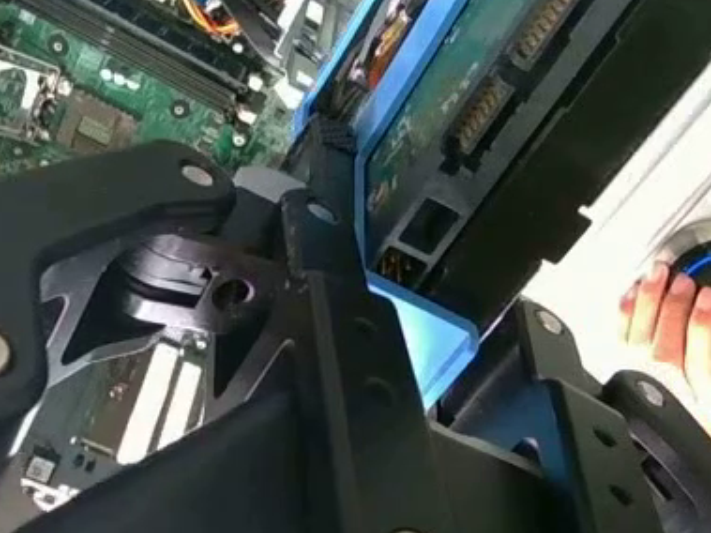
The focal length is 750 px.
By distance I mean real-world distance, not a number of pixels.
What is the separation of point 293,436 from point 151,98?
391 millimetres

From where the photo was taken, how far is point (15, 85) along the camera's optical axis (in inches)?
16.87

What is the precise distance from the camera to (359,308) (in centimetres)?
9.4

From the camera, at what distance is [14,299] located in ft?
0.238

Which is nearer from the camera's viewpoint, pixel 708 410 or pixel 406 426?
pixel 406 426

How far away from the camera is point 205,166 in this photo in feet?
0.361

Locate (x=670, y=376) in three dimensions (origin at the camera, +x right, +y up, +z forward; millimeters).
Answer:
(204, -71, 486)

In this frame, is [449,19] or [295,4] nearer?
[449,19]

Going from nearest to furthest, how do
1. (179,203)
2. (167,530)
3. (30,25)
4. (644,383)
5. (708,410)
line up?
(167,530)
(179,203)
(644,383)
(30,25)
(708,410)

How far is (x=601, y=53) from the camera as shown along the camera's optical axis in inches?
4.17

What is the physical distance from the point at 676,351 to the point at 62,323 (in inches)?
17.87

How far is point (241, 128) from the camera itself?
424 mm

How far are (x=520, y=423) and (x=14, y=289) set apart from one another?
0.067m

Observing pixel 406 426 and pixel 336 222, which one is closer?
pixel 406 426

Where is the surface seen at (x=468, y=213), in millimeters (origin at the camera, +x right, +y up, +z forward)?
(18, 9, 120)

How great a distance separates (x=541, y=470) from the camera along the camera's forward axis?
0.304 ft

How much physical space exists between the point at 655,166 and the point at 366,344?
0.437 meters

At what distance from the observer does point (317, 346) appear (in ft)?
0.273

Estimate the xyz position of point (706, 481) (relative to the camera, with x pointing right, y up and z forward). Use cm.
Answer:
(4.7, -2.9, 10.2)

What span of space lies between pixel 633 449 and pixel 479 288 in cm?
4.0

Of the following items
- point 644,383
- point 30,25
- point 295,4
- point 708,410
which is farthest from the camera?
point 708,410

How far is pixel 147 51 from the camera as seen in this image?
0.410 metres

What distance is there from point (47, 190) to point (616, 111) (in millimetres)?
79
